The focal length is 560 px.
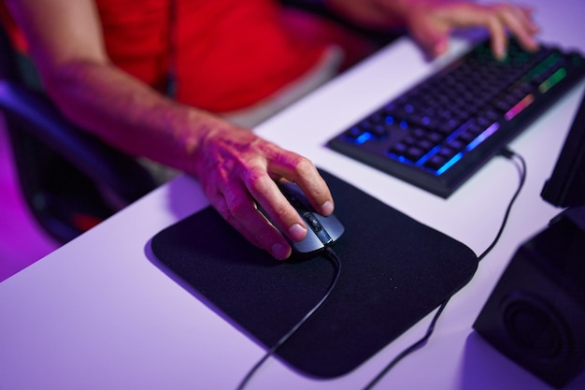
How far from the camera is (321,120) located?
2.76 ft

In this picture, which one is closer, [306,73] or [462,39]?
[462,39]

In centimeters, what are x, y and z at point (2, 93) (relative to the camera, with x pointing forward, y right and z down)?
(85, -44, -15)

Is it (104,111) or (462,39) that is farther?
(462,39)

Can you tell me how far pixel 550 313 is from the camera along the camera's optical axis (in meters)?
0.47

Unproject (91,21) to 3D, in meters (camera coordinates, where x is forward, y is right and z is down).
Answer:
(0.88, -0.32, -0.27)

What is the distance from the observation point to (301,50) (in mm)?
1283

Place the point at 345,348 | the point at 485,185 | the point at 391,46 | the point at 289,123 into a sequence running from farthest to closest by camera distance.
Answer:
the point at 391,46 > the point at 289,123 > the point at 485,185 > the point at 345,348

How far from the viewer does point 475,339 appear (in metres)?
0.52

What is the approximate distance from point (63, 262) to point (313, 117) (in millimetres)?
416

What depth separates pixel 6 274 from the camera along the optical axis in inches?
27.3

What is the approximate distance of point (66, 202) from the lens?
0.92 meters

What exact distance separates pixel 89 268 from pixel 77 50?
15.5 inches

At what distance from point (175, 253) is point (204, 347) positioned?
0.13 meters

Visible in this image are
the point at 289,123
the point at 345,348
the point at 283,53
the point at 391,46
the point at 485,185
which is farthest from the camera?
the point at 283,53

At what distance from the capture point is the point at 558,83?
33.8 inches

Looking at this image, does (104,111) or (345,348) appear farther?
(104,111)

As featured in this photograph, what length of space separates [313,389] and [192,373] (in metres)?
0.11

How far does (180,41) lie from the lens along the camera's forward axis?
1.10 meters

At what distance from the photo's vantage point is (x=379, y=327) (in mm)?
520

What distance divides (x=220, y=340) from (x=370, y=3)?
864 millimetres

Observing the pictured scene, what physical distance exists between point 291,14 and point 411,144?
69 centimetres

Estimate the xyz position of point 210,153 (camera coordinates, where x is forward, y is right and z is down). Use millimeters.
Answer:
(687, -101, -51)
